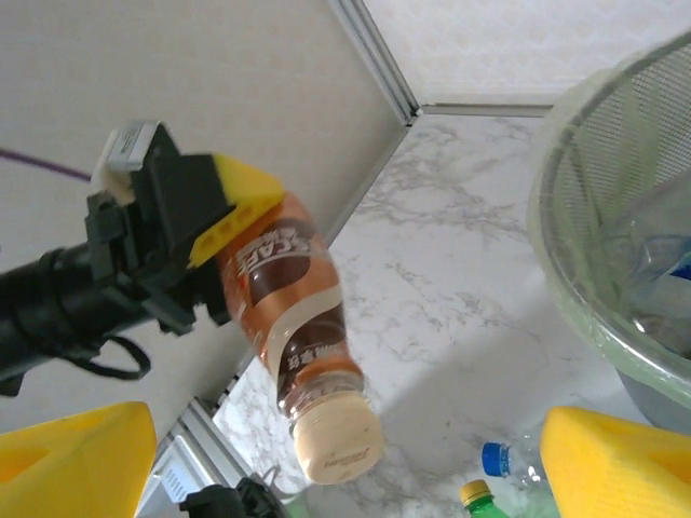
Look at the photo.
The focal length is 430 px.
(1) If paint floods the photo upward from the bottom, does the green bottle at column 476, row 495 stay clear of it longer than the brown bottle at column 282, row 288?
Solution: no
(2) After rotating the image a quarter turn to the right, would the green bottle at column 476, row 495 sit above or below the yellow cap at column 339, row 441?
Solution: below
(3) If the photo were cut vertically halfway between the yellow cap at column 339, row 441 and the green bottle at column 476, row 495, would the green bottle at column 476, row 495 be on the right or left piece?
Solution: right
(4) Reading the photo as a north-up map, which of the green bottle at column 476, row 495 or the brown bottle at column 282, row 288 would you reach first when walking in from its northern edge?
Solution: the brown bottle
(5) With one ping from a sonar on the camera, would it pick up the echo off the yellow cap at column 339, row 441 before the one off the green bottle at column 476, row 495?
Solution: yes
